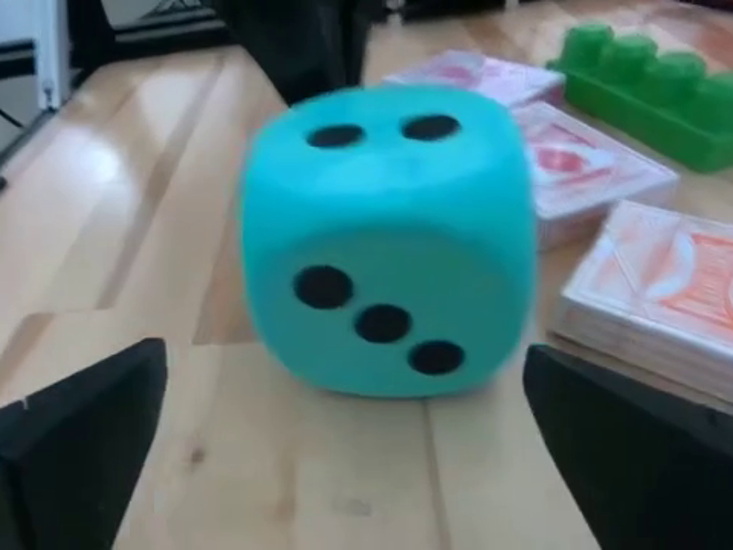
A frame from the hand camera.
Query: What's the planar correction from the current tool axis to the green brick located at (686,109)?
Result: 17.6 centimetres right, 4.8 centimetres up
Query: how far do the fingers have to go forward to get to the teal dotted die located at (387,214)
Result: 1.7 centimetres
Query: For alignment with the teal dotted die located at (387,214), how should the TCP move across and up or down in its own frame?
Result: 0.9 centimetres right, 2.9 centimetres up
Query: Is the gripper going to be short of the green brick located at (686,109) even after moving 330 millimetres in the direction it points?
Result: No
